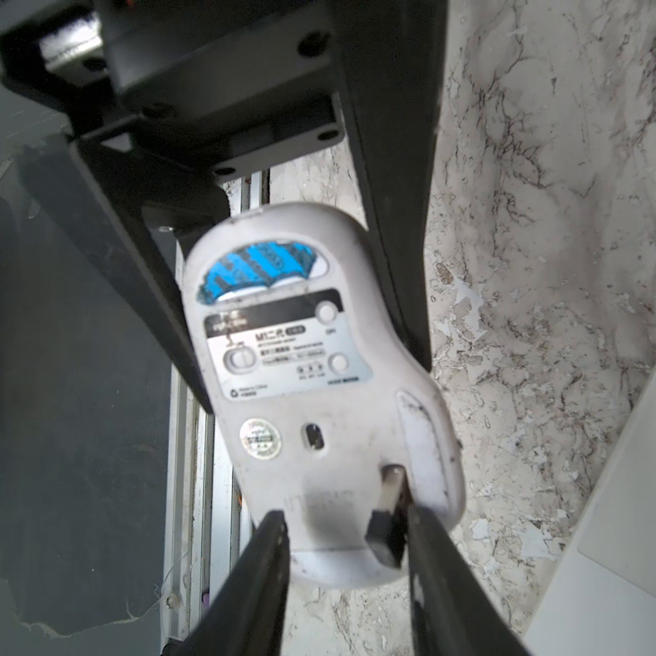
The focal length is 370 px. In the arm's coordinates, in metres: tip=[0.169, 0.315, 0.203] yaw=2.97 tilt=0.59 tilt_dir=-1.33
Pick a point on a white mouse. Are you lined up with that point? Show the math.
White mouse: pixel (300, 364)
Spot straight below the gripper: (343, 532)
Offset right in the image ≈ -0.009 m
Offset up in the image ≈ 0.041 m
Image right, in the arm's axes = (cos(yaw), sin(yaw)) = (cos(2.97), sin(2.97)) = (-0.985, 0.171)
Image up, in the arm's axes = (-sin(yaw), cos(yaw)) = (-0.171, -0.985)
Move = offset right × image right + offset up × image up = -0.009 × (-0.985, 0.171) + 0.041 × (-0.171, -0.985) = (0.002, -0.042) m
New position = tip + move = (0.169, 0.315) + (0.002, -0.042) = (0.171, 0.273) m
Distance to move = √(0.002² + (-0.042)²) = 0.042 m
Lined up (within 0.02 m)? 0.042 ≥ 0.02, so no
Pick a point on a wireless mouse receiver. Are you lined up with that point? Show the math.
Wireless mouse receiver: pixel (389, 511)
Spot straight below the gripper: (343, 532)
Offset right in the image ≈ 0.013 m
Offset up in the image ≈ 0.010 m
Image right, in the arm's axes = (cos(yaw), sin(yaw)) = (cos(2.97), sin(2.97)) = (-0.985, 0.171)
Image up, in the arm's axes = (-sin(yaw), cos(yaw)) = (-0.171, -0.985)
Move = offset right × image right + offset up × image up = 0.013 × (-0.985, 0.171) + 0.010 × (-0.171, -0.985) = (-0.015, -0.008) m
New position = tip + move = (0.169, 0.315) + (-0.015, -0.008) = (0.154, 0.307) m
Distance to move = √((-0.015)² + (-0.008)²) = 0.017 m
Lined up (within 0.02 m)? 0.017 < 0.02, so yes
